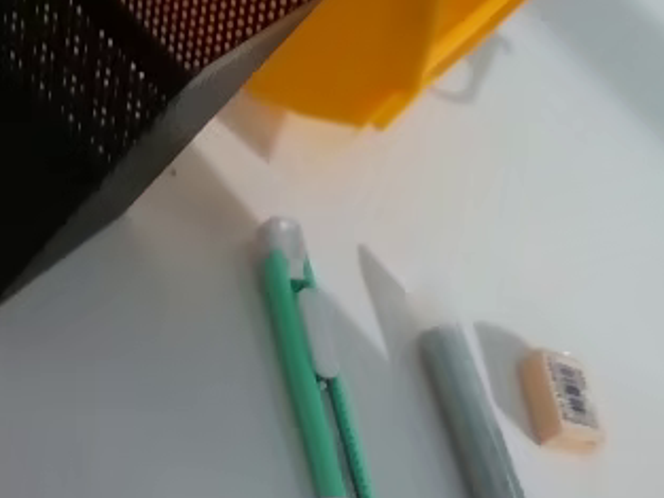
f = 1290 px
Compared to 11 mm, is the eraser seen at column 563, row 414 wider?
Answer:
Yes
